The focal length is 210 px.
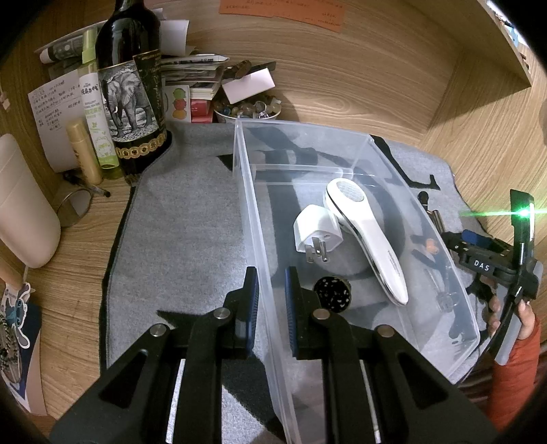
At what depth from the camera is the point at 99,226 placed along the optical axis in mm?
184

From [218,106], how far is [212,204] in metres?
0.163

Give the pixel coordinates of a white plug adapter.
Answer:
(315,234)

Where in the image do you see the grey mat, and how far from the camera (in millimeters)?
(177, 218), 197 millimeters

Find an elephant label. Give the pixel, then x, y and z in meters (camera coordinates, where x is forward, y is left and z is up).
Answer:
(132,98), at (0.140, 0.134, 0.116)

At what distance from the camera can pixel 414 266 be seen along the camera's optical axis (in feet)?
0.552

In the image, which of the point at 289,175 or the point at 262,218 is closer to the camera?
the point at 262,218

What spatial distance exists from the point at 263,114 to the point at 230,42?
0.505ft

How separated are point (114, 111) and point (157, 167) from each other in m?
0.085

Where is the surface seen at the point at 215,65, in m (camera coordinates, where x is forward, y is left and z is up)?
(0.199, 0.072, 0.192)

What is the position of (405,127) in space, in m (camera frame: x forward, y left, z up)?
(0.414, -0.331, 0.236)

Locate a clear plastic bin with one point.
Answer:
[382,160]

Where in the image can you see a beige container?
(21, 205)

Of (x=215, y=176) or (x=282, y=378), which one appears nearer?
(x=282, y=378)

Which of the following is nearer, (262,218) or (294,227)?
(294,227)

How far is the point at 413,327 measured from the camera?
0.160m

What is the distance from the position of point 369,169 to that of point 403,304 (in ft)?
0.519

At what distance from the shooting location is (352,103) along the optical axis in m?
0.368

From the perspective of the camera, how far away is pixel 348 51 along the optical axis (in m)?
0.275

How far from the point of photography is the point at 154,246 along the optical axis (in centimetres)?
17.4

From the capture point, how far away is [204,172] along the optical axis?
237 millimetres

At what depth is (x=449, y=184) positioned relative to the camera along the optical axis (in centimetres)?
35.1
